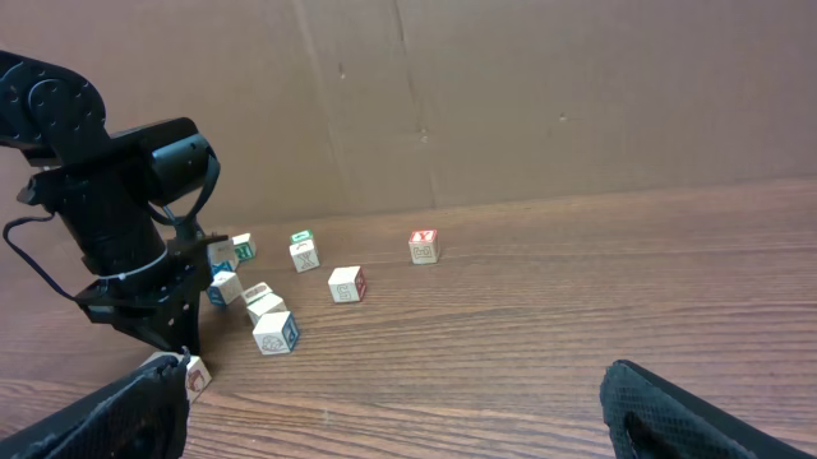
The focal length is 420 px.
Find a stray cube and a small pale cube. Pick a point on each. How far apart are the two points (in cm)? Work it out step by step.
Stray cube: pixel (276, 333), depth: about 39.4 cm
Small pale cube: pixel (424, 244), depth: about 49.3 cm
Gap across the image: about 16.7 cm
Depth gap = 49.3 - 39.4 = 9.9 cm
Distance = sqrt(gap across the image^2 + depth gap^2) = sqrt(16.7^2 + 9.9^2) = 19.4 cm
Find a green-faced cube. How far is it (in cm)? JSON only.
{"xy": [243, 241], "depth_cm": 61.0}
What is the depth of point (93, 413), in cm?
6.7
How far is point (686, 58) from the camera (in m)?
0.480
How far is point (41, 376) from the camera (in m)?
0.457
